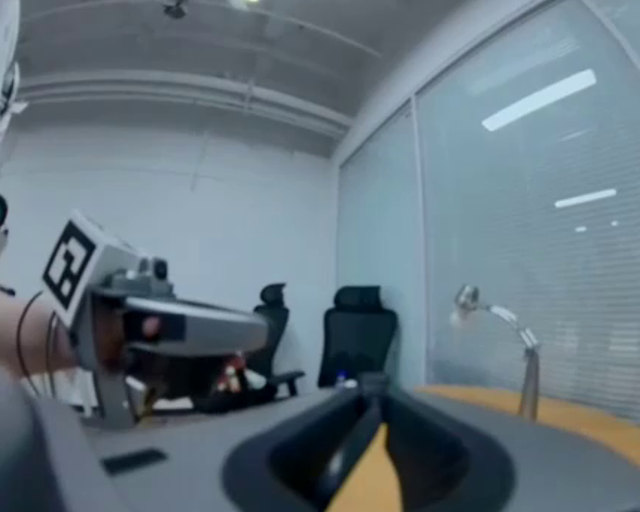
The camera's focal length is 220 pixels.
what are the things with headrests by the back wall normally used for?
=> Sitting on.
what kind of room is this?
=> It looks like an office or meeting room with glass partition walls.
The spot at (340, 311) and the lamp seen at (532, 384): which one is nearer to the camera? Tell me briefly.
=> That would be the lamp seen at (532, 384).
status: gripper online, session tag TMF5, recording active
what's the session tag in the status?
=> The session tag is TMF5.
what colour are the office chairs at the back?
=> The office chairs are black.
